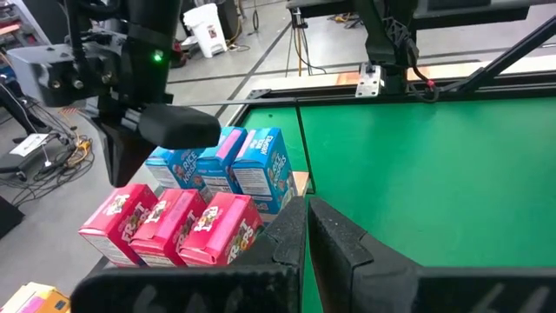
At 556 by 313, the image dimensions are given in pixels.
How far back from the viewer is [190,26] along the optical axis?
3758mm

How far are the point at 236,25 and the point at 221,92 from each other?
1.97 m

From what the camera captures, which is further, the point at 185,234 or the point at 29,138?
the point at 29,138

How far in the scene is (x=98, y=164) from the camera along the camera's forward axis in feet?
8.12

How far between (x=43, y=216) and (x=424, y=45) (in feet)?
11.89

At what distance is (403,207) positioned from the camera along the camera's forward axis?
16.53 inches

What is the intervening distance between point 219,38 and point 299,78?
11.712 feet

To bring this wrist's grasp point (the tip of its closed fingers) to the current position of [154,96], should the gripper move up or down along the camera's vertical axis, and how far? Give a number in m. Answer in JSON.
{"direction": "up", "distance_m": 0.077}

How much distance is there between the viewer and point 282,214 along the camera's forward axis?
0.09 metres

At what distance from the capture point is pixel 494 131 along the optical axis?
1.616 feet

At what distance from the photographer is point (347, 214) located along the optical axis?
43.3 cm

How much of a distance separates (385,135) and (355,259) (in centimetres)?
53.3

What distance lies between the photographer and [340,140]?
0.57 m

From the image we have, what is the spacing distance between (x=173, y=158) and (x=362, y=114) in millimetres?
426

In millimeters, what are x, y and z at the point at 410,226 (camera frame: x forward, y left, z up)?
(394, -183, -95)

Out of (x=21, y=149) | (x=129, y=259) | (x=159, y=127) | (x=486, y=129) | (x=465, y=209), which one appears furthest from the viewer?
(x=21, y=149)

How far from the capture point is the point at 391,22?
1.672 feet

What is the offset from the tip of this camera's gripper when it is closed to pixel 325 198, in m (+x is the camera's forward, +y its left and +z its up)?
(0.358, -0.064, -0.046)

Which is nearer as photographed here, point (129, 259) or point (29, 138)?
point (129, 259)

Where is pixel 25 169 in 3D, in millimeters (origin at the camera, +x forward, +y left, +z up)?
(2543, 2328, -98)

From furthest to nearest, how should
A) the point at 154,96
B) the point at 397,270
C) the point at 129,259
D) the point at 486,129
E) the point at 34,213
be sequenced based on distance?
the point at 34,213
the point at 486,129
the point at 129,259
the point at 154,96
the point at 397,270

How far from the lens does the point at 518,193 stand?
0.39m

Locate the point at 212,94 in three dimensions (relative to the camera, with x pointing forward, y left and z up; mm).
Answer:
(3058, 740, 705)

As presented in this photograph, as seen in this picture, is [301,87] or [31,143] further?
[31,143]

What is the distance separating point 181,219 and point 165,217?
15mm

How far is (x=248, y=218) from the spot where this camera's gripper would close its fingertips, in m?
0.17

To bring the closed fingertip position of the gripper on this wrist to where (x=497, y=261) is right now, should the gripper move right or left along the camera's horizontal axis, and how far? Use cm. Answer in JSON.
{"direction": "right", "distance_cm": 24.8}
